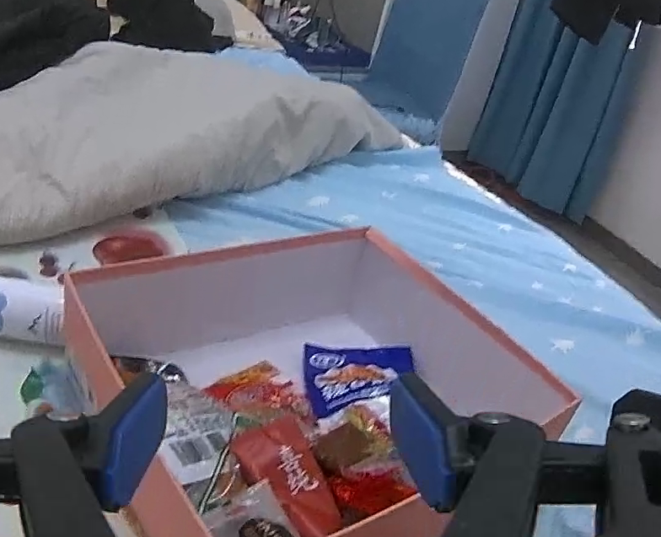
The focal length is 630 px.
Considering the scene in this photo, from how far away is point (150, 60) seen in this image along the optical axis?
3.335ft

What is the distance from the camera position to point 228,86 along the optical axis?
3.213ft

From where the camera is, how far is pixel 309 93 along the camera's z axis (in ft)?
3.339

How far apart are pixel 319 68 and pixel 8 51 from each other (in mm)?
1330

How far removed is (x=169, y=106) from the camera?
89.1cm

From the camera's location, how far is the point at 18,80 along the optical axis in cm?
85.4

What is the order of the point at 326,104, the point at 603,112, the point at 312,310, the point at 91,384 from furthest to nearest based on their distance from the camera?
the point at 603,112
the point at 326,104
the point at 312,310
the point at 91,384

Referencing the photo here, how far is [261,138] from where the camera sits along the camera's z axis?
910mm

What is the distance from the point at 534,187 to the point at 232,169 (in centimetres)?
200.7

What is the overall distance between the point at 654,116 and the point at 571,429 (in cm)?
205.8

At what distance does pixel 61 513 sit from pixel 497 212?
1109mm

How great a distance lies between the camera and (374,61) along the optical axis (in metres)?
2.141

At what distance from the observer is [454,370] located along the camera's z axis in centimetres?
62.2

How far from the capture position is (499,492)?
0.080 meters

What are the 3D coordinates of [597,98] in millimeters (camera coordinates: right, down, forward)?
(1076, -664, 2306)

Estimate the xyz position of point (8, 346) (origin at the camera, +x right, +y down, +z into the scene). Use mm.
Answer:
(-315, 80, 564)

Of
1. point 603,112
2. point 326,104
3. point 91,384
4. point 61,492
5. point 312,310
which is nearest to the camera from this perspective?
point 61,492

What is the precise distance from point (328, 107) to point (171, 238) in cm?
39.4

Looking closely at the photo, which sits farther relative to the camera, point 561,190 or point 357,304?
point 561,190

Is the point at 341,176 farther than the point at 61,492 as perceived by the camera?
Yes

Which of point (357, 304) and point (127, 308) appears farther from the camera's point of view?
point (357, 304)

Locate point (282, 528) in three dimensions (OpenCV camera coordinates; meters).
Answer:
(-0.032, 0.188, 0.429)

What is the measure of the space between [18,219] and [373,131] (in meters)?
0.661
